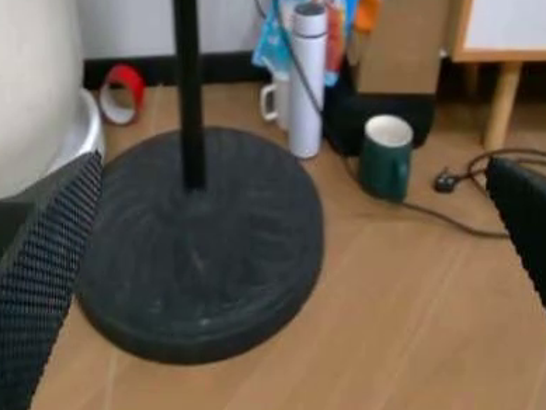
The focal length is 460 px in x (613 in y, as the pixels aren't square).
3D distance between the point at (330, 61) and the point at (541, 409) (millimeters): 516
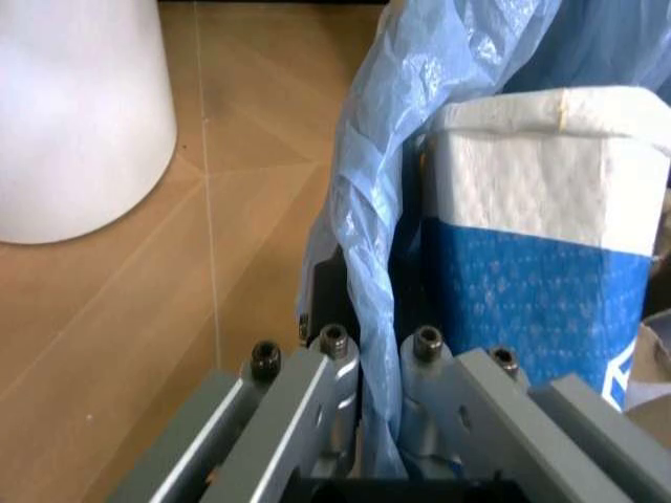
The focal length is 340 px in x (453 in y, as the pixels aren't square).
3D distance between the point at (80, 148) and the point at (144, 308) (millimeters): 169
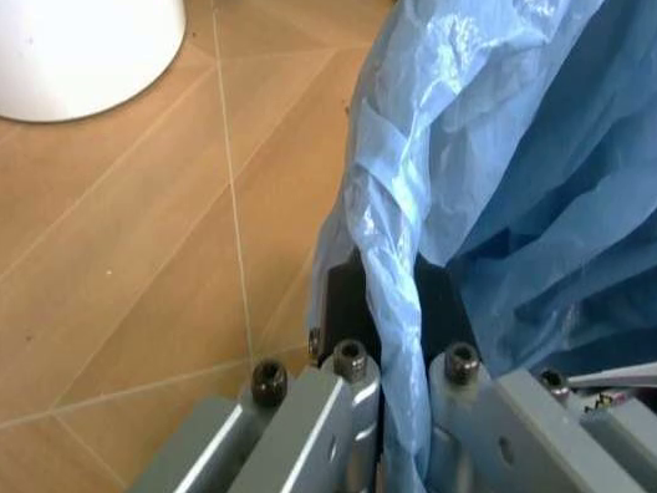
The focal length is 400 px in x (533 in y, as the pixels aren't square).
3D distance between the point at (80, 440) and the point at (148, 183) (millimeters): 245
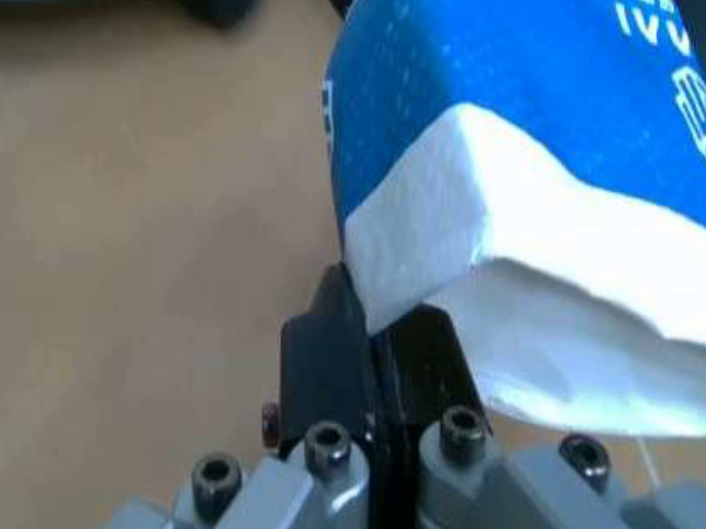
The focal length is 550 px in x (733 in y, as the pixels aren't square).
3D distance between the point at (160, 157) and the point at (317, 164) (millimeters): 94
